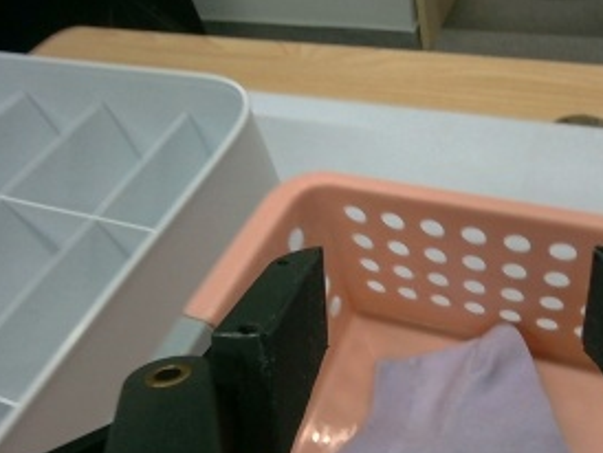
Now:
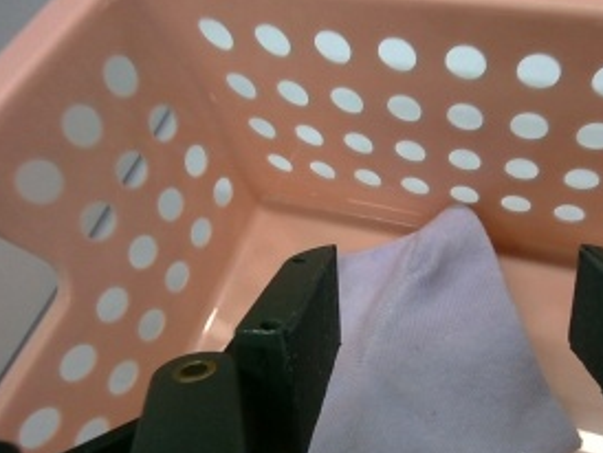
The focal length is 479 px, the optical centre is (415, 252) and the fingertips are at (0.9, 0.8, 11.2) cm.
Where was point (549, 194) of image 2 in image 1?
[571, 319]
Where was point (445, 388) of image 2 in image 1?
out of view
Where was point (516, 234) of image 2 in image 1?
[547, 344]
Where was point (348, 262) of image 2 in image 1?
[423, 360]
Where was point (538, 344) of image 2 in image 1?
[564, 426]
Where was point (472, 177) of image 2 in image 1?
[516, 305]
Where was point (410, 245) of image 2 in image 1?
[472, 351]
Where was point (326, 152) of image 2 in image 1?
[413, 283]
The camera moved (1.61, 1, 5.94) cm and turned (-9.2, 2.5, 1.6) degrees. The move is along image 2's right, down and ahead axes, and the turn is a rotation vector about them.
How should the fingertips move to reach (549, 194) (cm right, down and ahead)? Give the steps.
In image 1: (571, 319)
Lens distortion: small
With the camera's turn undone = (571, 319) rotated by (9.2, -2.5, -1.6) degrees = (548, 237)
Disparity in y = 237 - 194 = 43 px
Pixels from centre = 237 - 252 = -15 px
Depth = (focal length * move down - pixels from centre * move ahead) / disparity = (479 * 1 - (-15) * 5.94) / 43 = (479 - (-89.1)) / 43 = 568.1 / 43 = 13.2 cm
Right of the camera = (x - centre x) * depth / focal length = (549 - 415) * 13.2 / 479 = 3.7 cm
Down from the camera = (y - centre y) * depth / focal length = (194 - 252) * 13.2 / 479 = -1.6 cm
From the fingertips = (right, down, depth) - fingertips = (3.7, -1.6, 13.2) - (0.9, 0.8, 11.2) = (2.8, -2.4, 2.0) cm
Would the fingertips close on that exact spot? no
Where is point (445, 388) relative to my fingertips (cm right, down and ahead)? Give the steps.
In image 1: out of view, so can't triangulate
Depth by eye ≈ 11.2 cm
Right of the camera = (x - centre x) * depth / focal length = (445 - 415) * 11.2 / 479 = 0.7 cm
Down from the camera = (y - centre y) * depth / focal length = (388 - 252) * 11.2 / 479 = 3.2 cm
From the fingertips = (right, down, depth) - fingertips = (0.7, 3.2, 11.2) - (0.9, 0.8, 11.2) = (-0.2, 2.4, 0.0) cm
Would the fingertips close on that exact spot? no
